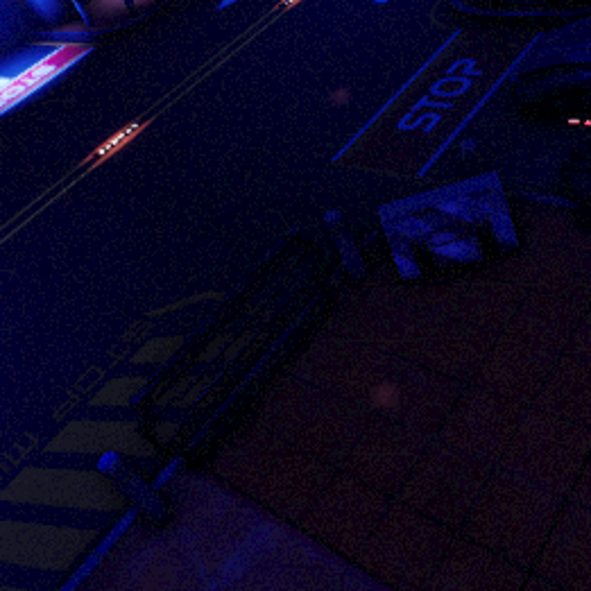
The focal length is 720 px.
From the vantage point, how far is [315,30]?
15862mm

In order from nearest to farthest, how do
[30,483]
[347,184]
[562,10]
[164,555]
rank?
1. [164,555]
2. [30,483]
3. [347,184]
4. [562,10]

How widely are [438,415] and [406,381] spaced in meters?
0.59

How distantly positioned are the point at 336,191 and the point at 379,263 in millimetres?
2261

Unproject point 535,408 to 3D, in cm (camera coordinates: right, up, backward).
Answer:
(233, -106, -692)

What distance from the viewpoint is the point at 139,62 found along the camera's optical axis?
18622 mm

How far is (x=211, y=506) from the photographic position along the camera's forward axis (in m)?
7.72

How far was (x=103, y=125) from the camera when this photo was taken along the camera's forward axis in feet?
54.1

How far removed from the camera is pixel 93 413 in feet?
32.0

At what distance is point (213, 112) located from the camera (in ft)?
48.6

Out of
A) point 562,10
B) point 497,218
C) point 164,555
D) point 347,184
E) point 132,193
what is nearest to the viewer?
point 164,555

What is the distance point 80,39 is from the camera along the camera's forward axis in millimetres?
21905

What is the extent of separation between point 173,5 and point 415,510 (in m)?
18.4

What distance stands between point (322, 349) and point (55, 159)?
9998mm

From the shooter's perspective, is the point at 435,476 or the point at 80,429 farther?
the point at 80,429

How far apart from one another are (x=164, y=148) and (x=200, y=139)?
0.82 m

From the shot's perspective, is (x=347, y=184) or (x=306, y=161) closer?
(x=347, y=184)

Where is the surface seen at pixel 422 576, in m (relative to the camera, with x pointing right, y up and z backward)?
(1.10, -2.33, -6.31)

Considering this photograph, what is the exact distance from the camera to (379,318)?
28.2 ft

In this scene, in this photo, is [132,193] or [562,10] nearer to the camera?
[562,10]

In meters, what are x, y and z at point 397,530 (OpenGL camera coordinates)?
(0.94, -2.07, -6.68)

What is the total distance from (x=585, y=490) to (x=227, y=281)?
5.88 meters

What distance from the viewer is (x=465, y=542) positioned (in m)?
6.34
